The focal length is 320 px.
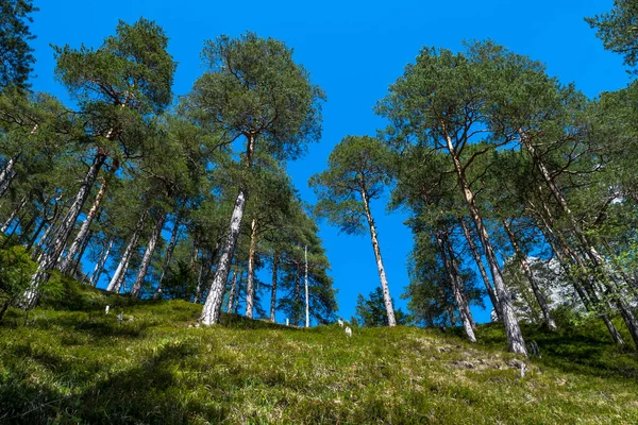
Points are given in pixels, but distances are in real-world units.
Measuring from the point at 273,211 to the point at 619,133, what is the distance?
56.9 ft

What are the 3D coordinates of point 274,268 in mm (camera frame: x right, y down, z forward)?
(-4342, 5493, 31031)

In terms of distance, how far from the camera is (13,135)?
42.7 feet

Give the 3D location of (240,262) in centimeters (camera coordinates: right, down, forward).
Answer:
(-766, 495, 3091)

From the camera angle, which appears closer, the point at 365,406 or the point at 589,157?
the point at 365,406

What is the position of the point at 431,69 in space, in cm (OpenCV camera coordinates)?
(562, -716, 1580)

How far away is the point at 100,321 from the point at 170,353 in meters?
5.26

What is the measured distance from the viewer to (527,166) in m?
17.8

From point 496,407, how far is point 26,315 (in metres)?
12.3

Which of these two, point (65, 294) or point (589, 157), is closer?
point (65, 294)

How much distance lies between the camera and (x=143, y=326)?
10.6 metres

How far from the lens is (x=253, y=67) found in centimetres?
1811

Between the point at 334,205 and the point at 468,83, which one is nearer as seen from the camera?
the point at 468,83

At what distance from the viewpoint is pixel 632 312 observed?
43.7 ft

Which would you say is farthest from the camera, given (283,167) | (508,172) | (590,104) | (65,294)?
(283,167)

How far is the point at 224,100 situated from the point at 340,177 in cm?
993

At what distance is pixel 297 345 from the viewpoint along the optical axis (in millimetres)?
9469

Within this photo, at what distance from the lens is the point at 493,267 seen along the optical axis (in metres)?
14.3

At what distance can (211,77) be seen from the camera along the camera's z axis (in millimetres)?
17266

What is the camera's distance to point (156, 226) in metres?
20.9

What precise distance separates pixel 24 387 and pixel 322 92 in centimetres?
1843

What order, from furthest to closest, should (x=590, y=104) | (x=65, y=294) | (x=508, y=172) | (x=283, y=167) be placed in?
(x=283, y=167) → (x=508, y=172) → (x=590, y=104) → (x=65, y=294)

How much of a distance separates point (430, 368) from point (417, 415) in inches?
174
